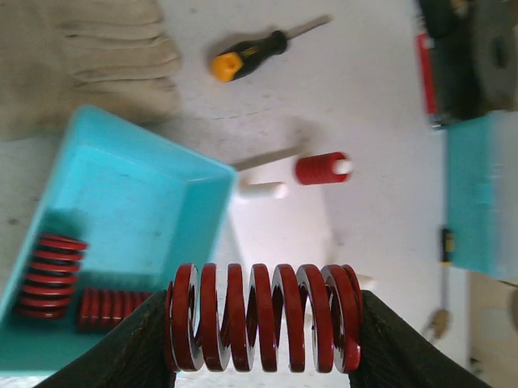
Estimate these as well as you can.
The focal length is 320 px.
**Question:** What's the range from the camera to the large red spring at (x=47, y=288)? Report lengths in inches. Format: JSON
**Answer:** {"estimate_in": 7.8}

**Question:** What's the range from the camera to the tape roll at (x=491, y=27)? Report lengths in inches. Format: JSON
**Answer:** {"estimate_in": 20.7}

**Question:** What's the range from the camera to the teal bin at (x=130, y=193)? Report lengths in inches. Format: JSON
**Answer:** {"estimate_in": 10.0}

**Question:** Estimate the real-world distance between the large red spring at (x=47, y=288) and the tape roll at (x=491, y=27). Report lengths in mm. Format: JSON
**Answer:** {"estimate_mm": 704}

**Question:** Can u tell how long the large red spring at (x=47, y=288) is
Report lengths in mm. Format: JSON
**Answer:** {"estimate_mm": 52}

